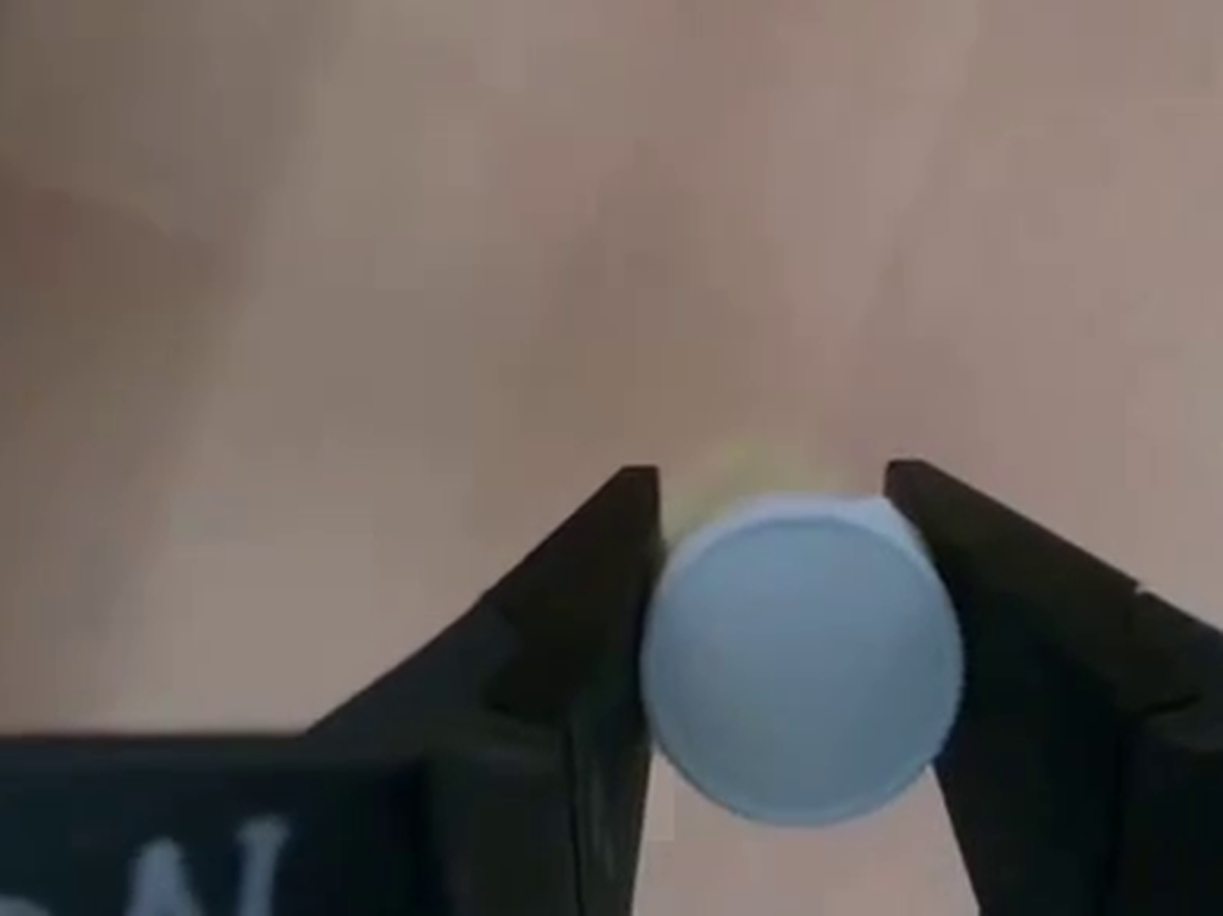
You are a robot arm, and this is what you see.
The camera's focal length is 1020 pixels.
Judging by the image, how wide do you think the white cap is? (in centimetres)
2.5 centimeters.
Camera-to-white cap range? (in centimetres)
8.1 centimeters.
